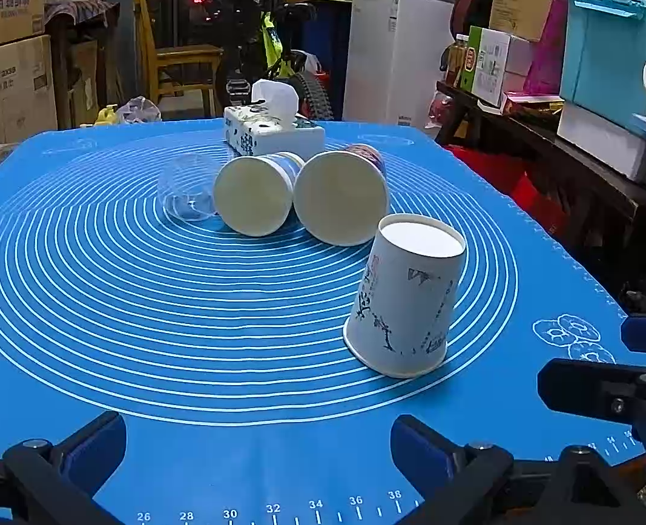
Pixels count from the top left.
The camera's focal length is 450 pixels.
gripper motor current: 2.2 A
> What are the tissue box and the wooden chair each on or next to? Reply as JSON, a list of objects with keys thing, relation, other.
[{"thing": "tissue box", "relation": "on", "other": "blue mat"}, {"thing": "wooden chair", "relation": "next to", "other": "bike"}]
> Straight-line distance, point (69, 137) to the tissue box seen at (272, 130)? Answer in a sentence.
They're about 367 mm apart.
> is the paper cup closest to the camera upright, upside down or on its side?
It's standing upside down, with its rim on the mat.
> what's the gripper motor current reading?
2.2 A
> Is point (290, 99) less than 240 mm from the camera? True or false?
false
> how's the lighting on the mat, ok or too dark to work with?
ok, evenly lit and clear
